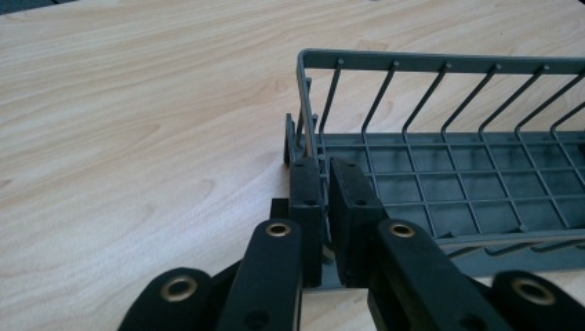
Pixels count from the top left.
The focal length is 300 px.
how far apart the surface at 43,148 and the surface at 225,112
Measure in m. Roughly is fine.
0.13 m
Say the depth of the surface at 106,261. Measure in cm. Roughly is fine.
18 cm
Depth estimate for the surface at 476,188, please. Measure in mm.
213 mm
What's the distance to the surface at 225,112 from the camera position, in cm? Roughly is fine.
24 cm
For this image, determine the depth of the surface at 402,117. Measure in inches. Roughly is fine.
10 in
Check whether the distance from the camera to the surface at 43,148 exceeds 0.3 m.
No
